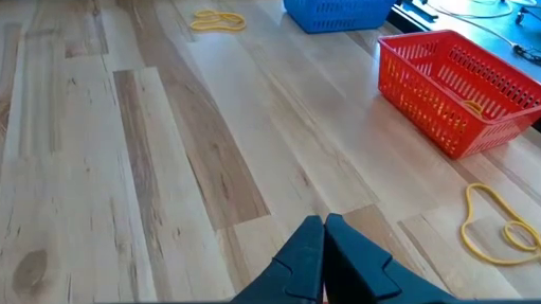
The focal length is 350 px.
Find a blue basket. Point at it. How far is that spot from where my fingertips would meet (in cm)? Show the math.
Where the fingertips would meet: at (327, 229), depth ≈ 10.9 cm
Blue basket: at (330, 5), depth ≈ 45.5 cm
Ahead = object depth - fingertip depth = 45.5 - 10.9 = 34.6 cm
Right of the fingertips ≈ 3.8 cm
Down from the fingertips ≈ -23.7 cm
Straight-line distance = √(ahead² + right² + down²) = √(34.6² + 3.8² + (-23.7)²) = 42.1 cm
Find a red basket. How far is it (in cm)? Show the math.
Position in the image: (429, 82)
Edges: (381, 50), (517, 134)
Size in the image = √((517 - 381)² + (134 - 50)²) = 160 px
True size ≈ 15.5 cm
Depth = focal length × true size / size in the image = 350 × 15.5 / 160 = 33.9 cm
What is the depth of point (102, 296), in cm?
20.0
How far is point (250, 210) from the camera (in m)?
0.257
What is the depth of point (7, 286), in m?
0.198
